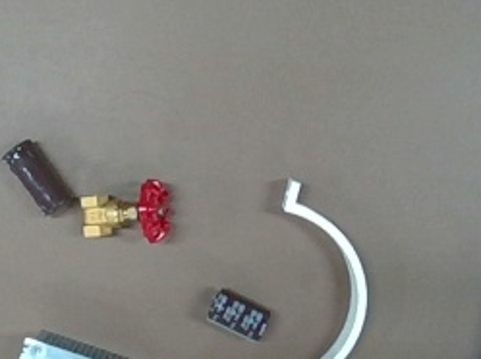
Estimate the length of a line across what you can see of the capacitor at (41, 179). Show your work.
Physical size ≈ 6.7 cm
Edges: (17, 146), (64, 212)
Size in the image = sqrt((64 - 17)^2 + (212 - 146)^2) = 81 px
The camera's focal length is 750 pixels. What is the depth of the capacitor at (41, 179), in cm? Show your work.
Depth = focal length * physical size / size in the image = 750 * 6.7 / 81 = 62.0 cm
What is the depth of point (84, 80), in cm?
63.1
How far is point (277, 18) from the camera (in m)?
0.618
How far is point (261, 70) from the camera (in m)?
0.623
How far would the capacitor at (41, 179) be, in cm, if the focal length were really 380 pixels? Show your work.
Depth = focal length * physical size / size in the image = 380 * 6.7 / 81 = 31.4 cm
